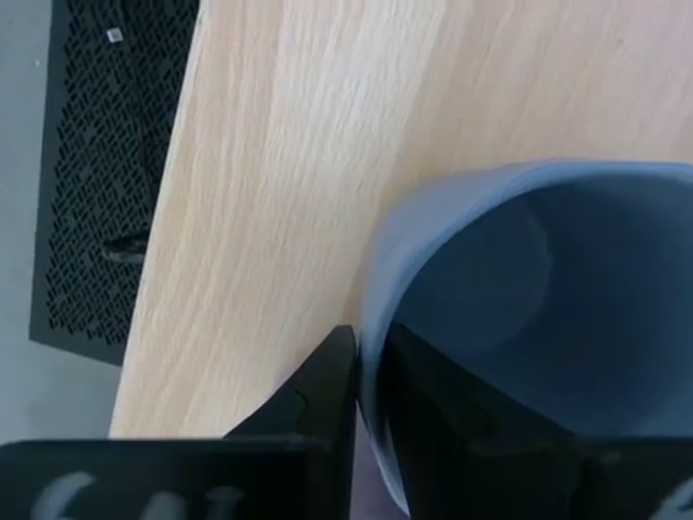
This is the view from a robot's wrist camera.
need distance the shelf board at [263, 174] to the mug at [550, 332]
Answer: Approx. 0.121 m
Which has the larger distance to the camera, the mug at [550, 332] or the spot at [609, 377]?
Answer: The mug at [550, 332]
Quick one: depth of the shelf board at [263, 174]?
Answer: Approx. 0.186 m
